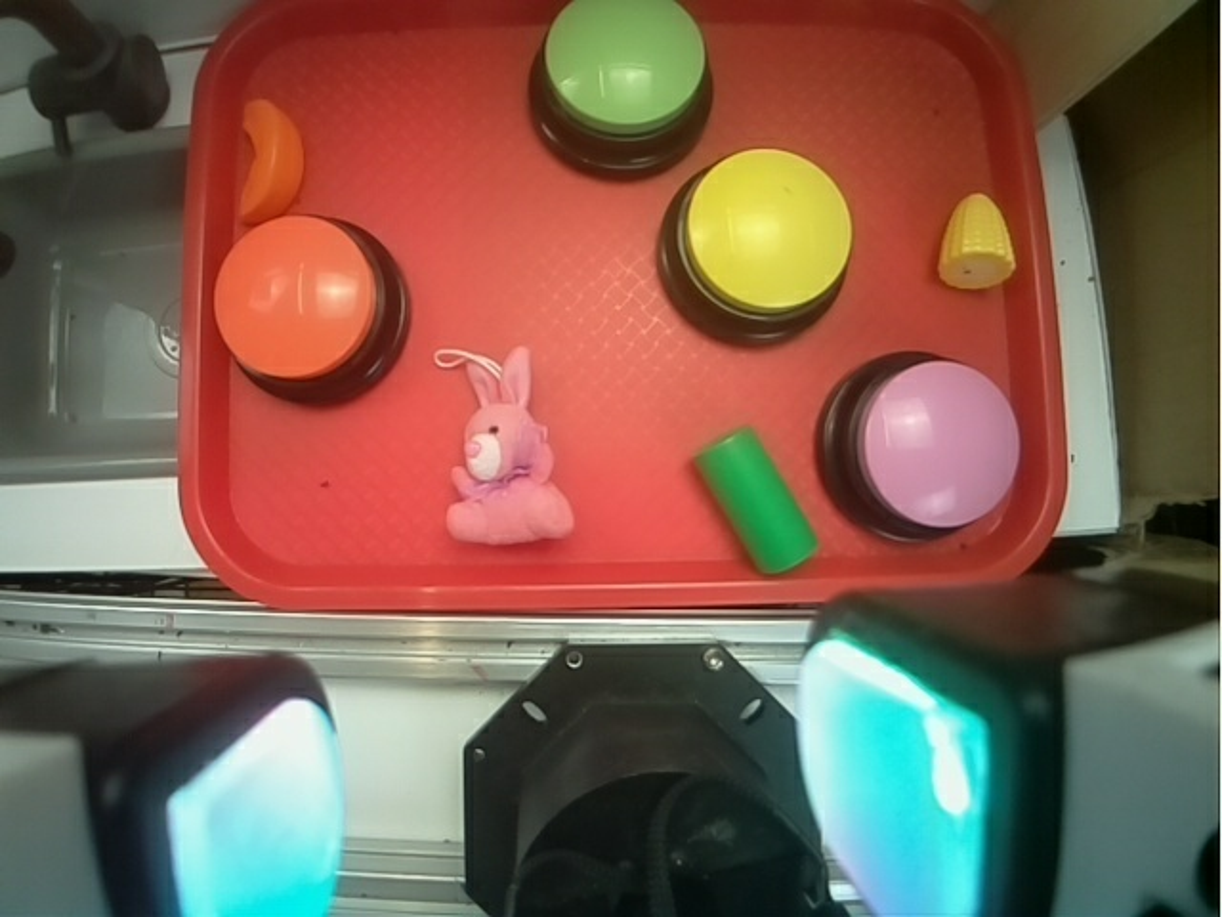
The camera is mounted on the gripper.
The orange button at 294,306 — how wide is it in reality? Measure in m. I'd put it at 0.070m.
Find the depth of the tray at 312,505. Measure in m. About 0.296m from the camera.
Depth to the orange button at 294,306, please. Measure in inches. 10.4in.
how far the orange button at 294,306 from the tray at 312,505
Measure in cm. Best guess: 9.2cm.
